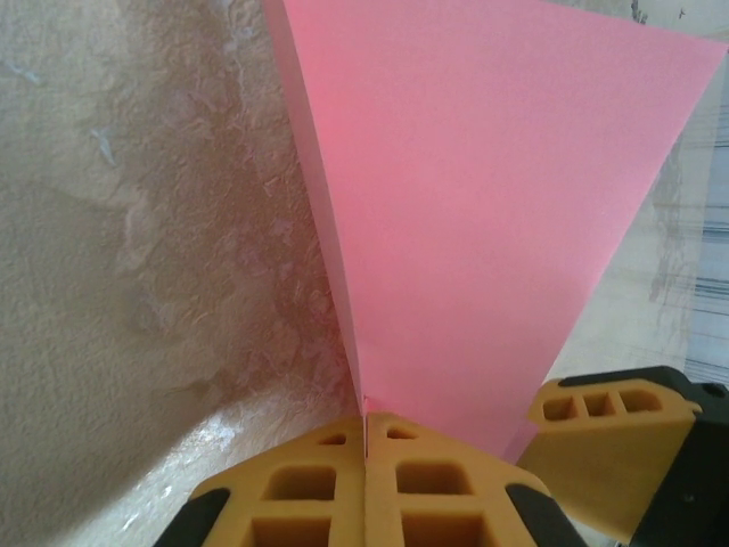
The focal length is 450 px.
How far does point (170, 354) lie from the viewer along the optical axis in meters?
0.089

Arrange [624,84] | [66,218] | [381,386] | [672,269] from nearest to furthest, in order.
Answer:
[66,218]
[381,386]
[624,84]
[672,269]

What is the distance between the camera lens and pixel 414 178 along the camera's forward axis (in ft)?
0.409

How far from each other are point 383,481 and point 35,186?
71 mm

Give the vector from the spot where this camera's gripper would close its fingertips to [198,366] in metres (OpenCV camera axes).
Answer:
(-0.035, -0.014, 0.000)

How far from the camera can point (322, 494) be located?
0.072m

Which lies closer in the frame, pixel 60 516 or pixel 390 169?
pixel 60 516

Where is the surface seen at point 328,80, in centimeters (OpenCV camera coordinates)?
(-0.8, -4.7, 10.9)

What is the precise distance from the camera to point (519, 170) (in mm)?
143

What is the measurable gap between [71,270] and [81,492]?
0.136ft

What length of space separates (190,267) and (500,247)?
3.67 inches

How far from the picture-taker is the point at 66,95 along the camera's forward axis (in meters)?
0.071

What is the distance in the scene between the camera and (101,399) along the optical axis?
0.267 feet

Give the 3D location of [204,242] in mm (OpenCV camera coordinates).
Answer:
(-32, -6, 91)

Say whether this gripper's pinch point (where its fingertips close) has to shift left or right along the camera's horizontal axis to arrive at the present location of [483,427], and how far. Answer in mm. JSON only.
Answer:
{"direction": "right", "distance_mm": 36}

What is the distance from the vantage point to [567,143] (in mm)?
152

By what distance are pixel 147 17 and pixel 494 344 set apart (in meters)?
0.120

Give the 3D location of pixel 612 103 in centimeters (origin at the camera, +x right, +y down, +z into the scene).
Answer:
(9.3, -6.1, 16.1)

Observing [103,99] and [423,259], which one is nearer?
[103,99]

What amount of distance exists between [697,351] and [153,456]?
2.327 ft

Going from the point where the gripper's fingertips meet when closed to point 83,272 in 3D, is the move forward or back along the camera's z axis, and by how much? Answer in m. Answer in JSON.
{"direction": "back", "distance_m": 0.017}

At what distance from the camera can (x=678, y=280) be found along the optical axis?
45.7cm

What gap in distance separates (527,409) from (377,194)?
3.33 inches

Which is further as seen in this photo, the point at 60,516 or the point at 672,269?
the point at 672,269

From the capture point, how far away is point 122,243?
8.0cm

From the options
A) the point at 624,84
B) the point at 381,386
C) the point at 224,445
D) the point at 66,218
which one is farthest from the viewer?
the point at 624,84

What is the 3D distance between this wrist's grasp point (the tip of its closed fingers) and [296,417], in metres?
0.028
